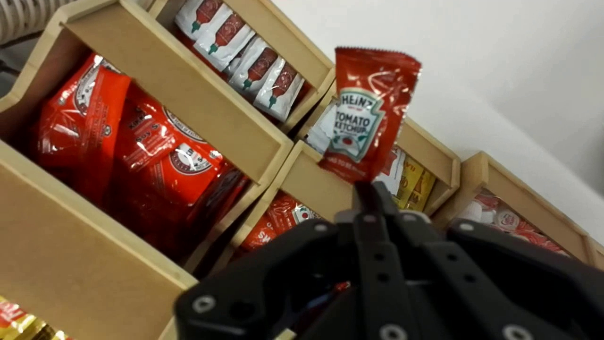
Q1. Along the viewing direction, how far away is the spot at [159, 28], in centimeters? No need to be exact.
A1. approx. 25 centimeters

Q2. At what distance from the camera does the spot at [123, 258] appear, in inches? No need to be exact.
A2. approx. 7 inches

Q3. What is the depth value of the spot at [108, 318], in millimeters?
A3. approx. 168 millimeters

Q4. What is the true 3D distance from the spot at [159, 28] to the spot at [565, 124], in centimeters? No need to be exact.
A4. approx. 36 centimeters

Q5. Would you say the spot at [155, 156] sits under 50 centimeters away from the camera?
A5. yes

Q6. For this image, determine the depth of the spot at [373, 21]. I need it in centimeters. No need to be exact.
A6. approx. 32 centimeters

